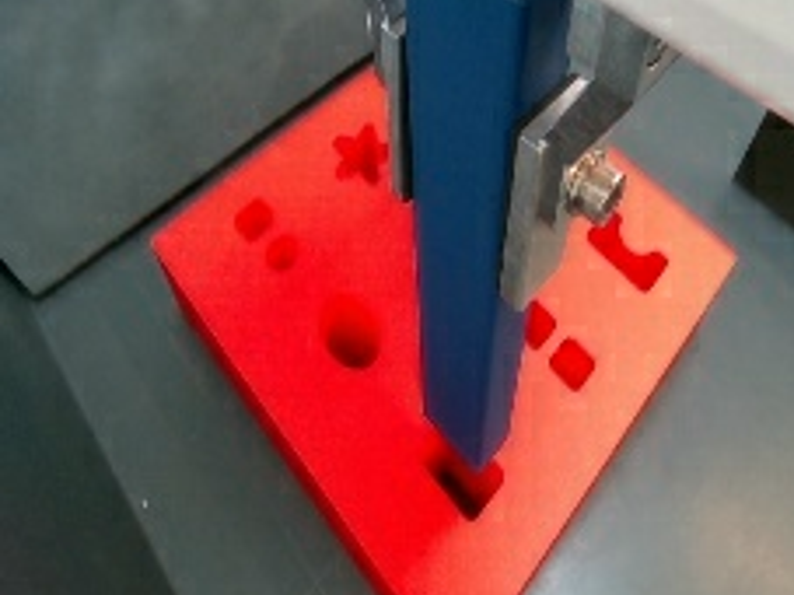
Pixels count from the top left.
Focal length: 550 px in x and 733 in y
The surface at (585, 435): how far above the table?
Around 4.9 cm.
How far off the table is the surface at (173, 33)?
Around 5.7 cm.
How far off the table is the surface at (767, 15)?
Around 24.3 cm.
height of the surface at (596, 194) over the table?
Around 19.7 cm.
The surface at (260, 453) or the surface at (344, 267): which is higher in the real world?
The surface at (344, 267).
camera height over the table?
Around 27.8 cm.
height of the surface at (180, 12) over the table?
Around 6.2 cm.
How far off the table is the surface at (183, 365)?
Around 0.0 cm.
